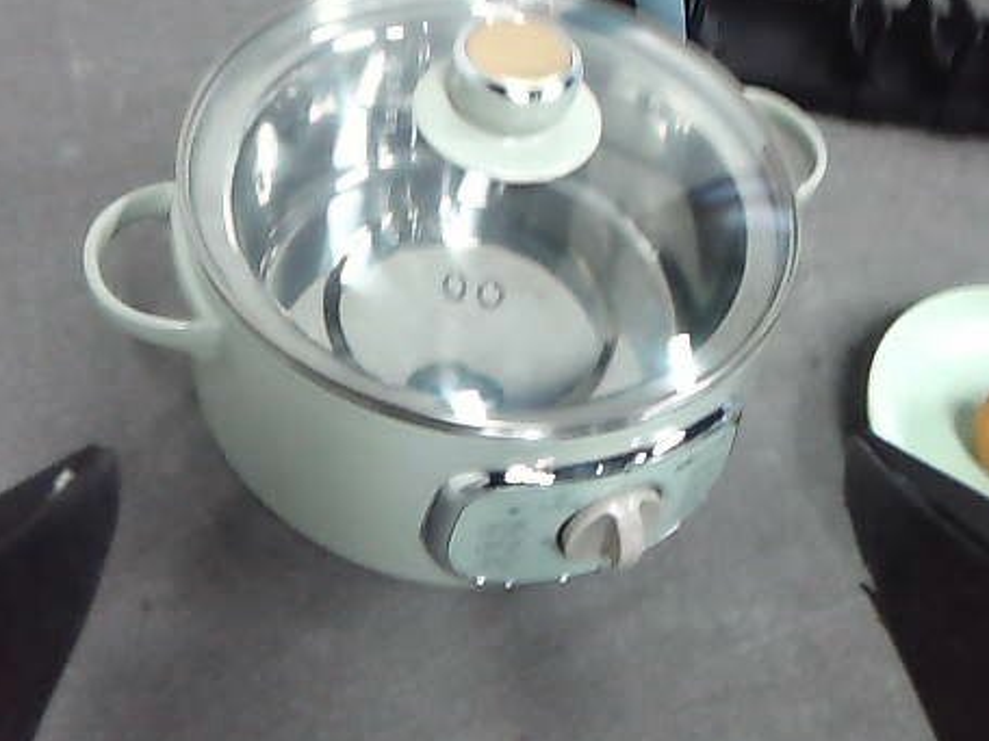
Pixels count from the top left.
**Question:** Measure the width of the lid knob near x=515, y=83 from the image. [centimeters] Tell me briefly.
**Answer:** My estimate is 4.8 cm.

**Question:** Give an estimate of the distance between the green plate near x=961, y=343 and the lid knob near x=515, y=83. [centimeters] Tell me briefly.
**Answer:** About 33.2 cm, straight-line.

**Question:** Which of the green plate near x=961, y=343 and the lid knob near x=515, y=83 is the camera farther from? Tell me briefly.
**Answer:** That's the green plate.

